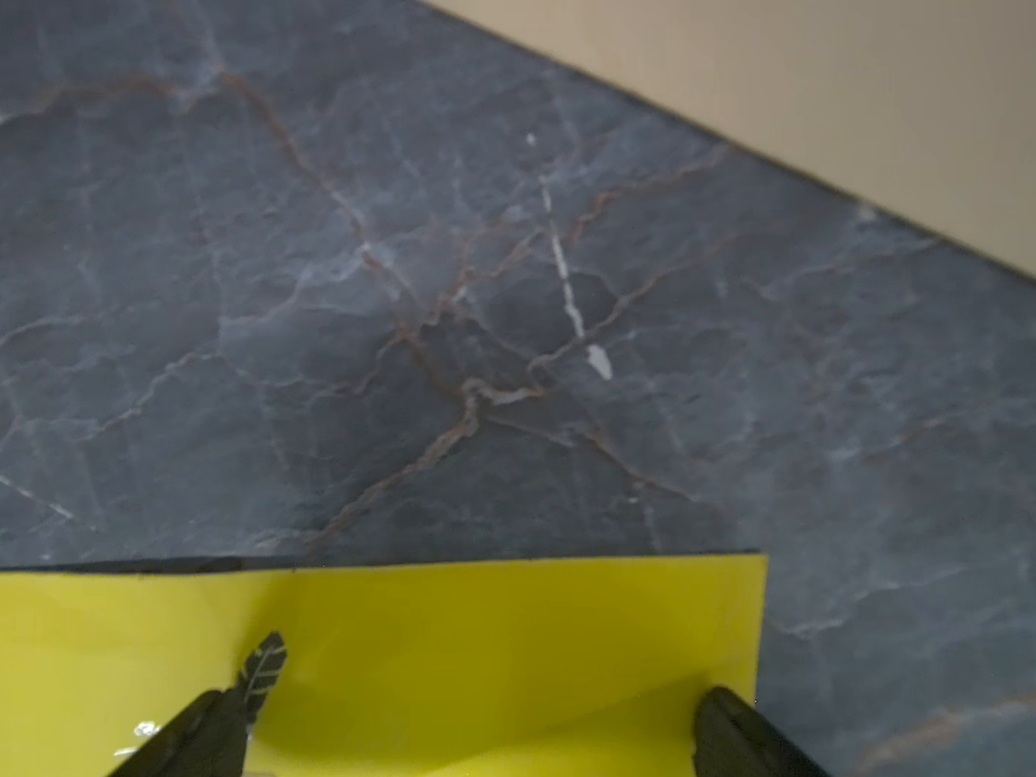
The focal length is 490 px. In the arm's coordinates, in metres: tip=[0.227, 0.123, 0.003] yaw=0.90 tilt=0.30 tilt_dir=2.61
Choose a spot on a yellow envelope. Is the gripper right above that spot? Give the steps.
Yellow envelope: pixel (473, 737)
Spot straight below the gripper: (470, 707)
Error right in the image ≈ 0.001 m
Error up in the image ≈ -0.006 m
Image right, in the arm's axes = (cos(yaw), sin(yaw)) = (cos(0.90), sin(0.90)) = (0.622, 0.783)
Image up, in the arm's axes = (-sin(yaw), cos(yaw)) = (-0.783, 0.622)
Move = error right × image right + error up × image up = 0.001 × (0.622, 0.783) + (-0.006) × (-0.783, 0.622) = (0.005, -0.003) m
Goal = tip + move = (0.227, 0.123) + (0.005, -0.003) = (0.232, 0.120) m
Length of the move = √(0.005² + (-0.003)²) = 0.006 m
Lined up (within 0.02 m)? 0.006 < 0.02, so yes
